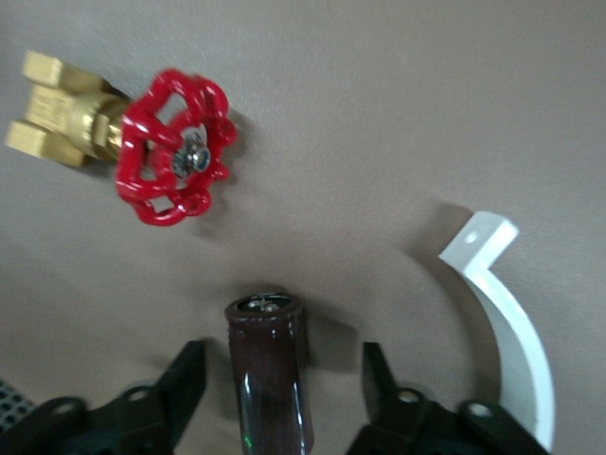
Query: Would a rightward swipe starting at the red-handled brass valve, as seen by the camera, head toward the dark brown cylindrical electrolytic capacitor?
Options: no | yes
Result: yes
Query: For someone opposite the camera, to bring the dark brown cylindrical electrolytic capacitor closer to the red-handled brass valve, should I say move it to your left or right?
Options: left | right
Result: right
